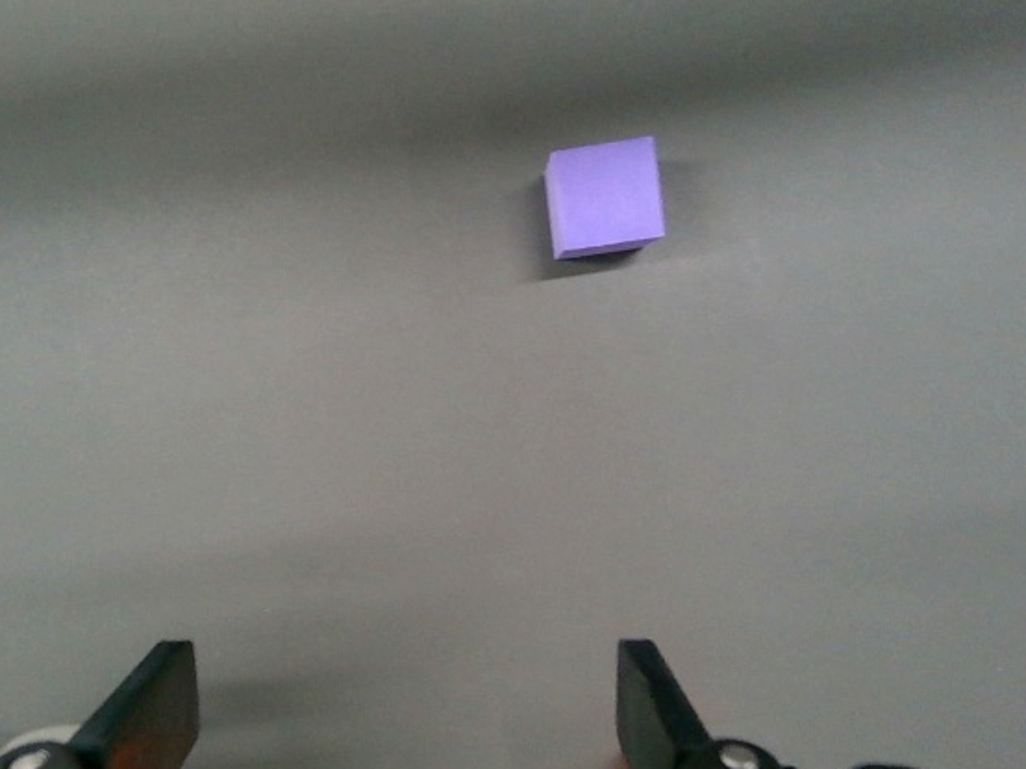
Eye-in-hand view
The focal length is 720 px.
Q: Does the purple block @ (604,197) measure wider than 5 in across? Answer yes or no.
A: No.
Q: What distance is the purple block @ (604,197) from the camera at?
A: 43.2 cm.
